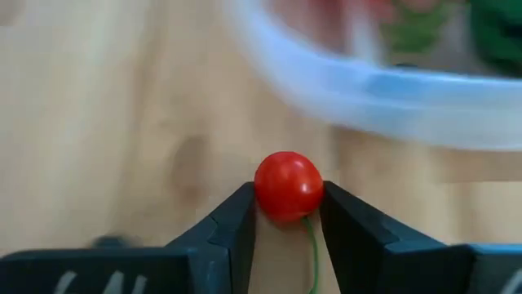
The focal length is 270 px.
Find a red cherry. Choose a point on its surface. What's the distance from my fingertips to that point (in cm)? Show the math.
Where the fingertips would meet: pixel (290, 193), depth ≈ 10.9 cm
Red cherry: pixel (287, 179), depth ≈ 9.5 cm
Ahead = object depth − fingertip depth = 9.5 − 10.9 = -1.4 cm
Right of the fingertips ≈ -0.3 cm
Down from the fingertips ≈ -0.7 cm
Distance = √(ahead² + right² + down²) = √((-1.4)² + (-0.3)² + (-0.7)²) = 1.6 cm
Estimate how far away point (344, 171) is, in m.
0.116
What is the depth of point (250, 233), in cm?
8.6
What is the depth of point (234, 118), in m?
0.128
